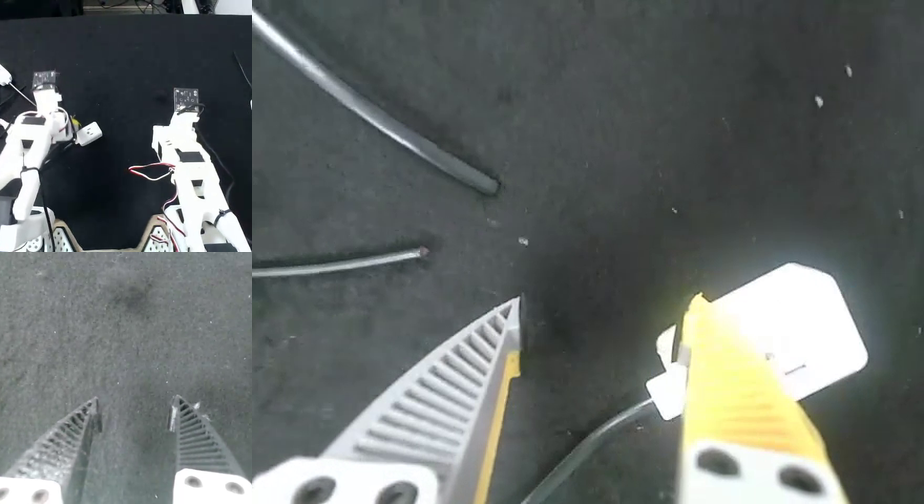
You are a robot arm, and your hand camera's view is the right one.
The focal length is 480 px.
Query: Checking: how far is the spot at (687,113) from my camera right now?
Result: It's 140 mm away.
Query: i need the depth for the spot at (457,281)
Result: 137 mm or so.
Query: Tell me how far into the scene the black counter near (673,126) sits, measured from the camera.
Result: Maybe 140 mm.
Query: please estimate depth for the spot at (890,448)
Result: 154 mm, roughly.
Query: Quick one: depth of the spot at (409,307)?
Result: 137 mm.
Query: The spot at (553,382) — depth?
Result: The spot at (553,382) sits about 142 mm away.
Query: Under 300 mm from the camera, the spot at (887,44)?
Result: yep
